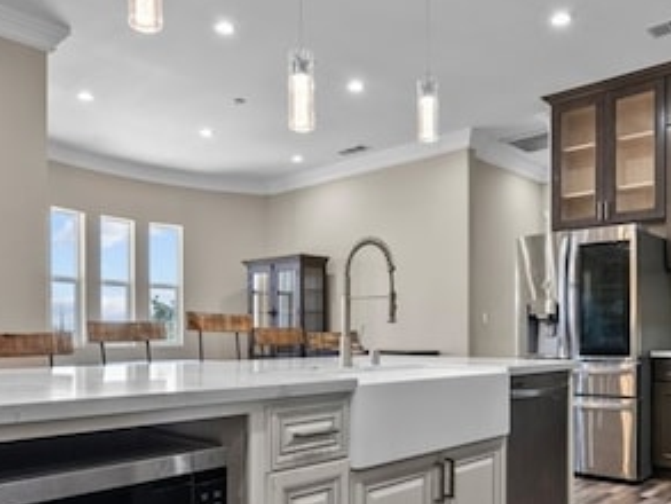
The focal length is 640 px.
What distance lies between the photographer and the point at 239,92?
5730 millimetres

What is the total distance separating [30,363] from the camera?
4.86 m

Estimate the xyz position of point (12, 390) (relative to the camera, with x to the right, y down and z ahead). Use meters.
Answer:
(-0.70, 0.31, 1.44)

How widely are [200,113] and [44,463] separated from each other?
516 centimetres

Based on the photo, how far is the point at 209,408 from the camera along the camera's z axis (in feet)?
5.07

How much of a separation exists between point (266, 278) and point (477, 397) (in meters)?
6.00

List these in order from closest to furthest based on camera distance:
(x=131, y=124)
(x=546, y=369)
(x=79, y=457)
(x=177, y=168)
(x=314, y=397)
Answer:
(x=79, y=457) → (x=314, y=397) → (x=546, y=369) → (x=131, y=124) → (x=177, y=168)

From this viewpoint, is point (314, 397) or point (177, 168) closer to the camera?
point (314, 397)

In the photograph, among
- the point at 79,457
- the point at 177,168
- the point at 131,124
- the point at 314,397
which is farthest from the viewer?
the point at 177,168

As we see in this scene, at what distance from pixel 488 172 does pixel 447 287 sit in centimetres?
132

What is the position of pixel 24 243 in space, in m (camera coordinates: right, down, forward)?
(-1.97, -0.02, 4.32)

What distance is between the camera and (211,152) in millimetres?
7524

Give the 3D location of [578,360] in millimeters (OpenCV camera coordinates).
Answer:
(1722, 776, 4366)

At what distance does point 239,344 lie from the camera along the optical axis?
7.60m

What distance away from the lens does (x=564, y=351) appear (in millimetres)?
4514

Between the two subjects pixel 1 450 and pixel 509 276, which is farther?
pixel 509 276

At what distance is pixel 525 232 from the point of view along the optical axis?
7.33 meters

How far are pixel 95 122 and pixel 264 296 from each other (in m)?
2.78

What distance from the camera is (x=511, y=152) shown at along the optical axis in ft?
23.1

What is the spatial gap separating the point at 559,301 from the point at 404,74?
2.16 metres

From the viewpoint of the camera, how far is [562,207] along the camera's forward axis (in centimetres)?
512

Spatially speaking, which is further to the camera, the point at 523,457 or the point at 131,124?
the point at 131,124

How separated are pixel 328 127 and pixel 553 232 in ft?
8.35
